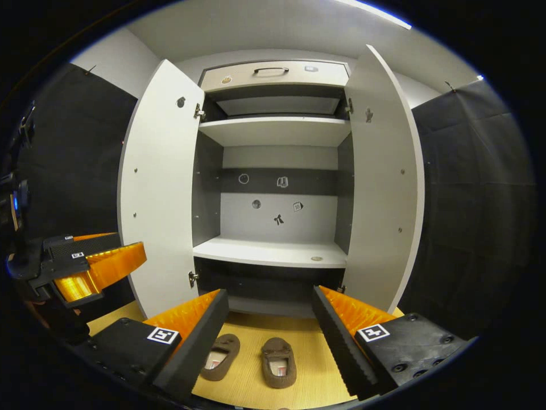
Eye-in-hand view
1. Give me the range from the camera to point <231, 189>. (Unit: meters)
approx. 0.770m
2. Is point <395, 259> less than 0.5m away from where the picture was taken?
yes
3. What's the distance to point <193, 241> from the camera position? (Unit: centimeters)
approx. 53.8cm
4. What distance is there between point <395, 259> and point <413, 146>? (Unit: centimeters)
approx. 18.4cm
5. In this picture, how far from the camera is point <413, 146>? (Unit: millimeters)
approx. 176mm
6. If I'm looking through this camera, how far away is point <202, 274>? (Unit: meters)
approx. 0.569m
